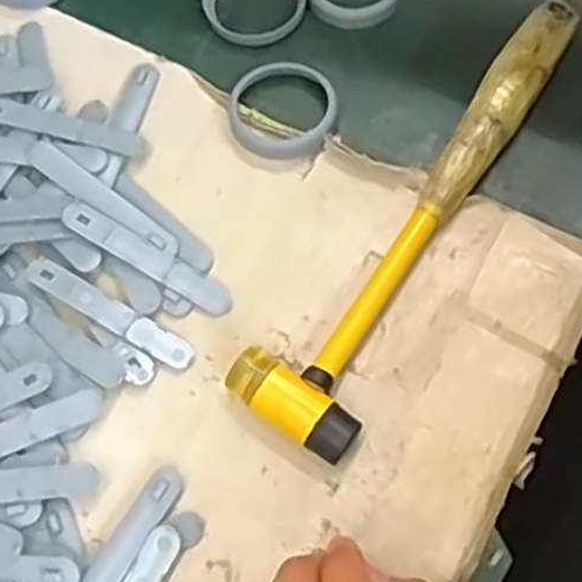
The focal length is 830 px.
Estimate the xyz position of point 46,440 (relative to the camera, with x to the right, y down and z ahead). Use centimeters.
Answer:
(-11.3, 6.9, 38.6)

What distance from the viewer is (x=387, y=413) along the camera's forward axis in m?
0.388

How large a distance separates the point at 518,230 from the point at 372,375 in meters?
0.104

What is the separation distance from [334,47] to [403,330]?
0.169 m

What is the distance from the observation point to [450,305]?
0.403 meters

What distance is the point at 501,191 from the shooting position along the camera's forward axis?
0.421m

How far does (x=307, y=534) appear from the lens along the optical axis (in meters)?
0.375

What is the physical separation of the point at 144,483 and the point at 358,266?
0.479 ft

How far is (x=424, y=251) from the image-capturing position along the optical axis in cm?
41.1

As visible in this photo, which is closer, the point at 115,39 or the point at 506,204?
the point at 506,204

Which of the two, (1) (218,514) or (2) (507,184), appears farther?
(2) (507,184)

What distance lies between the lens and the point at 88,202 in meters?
0.420

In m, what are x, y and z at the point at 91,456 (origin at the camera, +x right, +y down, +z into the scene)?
(-0.092, 0.076, 0.387)

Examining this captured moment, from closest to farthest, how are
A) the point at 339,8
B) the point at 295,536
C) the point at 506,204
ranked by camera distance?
the point at 295,536 → the point at 506,204 → the point at 339,8

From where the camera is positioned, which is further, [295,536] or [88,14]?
[88,14]

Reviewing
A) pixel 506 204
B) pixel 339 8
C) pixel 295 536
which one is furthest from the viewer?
pixel 339 8

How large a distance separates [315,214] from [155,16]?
159 mm

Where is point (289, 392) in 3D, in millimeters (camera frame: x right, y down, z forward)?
(-1, 46, 377)

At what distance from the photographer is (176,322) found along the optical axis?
1.336 ft

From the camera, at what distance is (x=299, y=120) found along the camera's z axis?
0.439m

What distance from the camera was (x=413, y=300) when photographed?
40.5 centimetres

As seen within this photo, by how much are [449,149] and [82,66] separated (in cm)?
21.0

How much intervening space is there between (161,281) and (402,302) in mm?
119
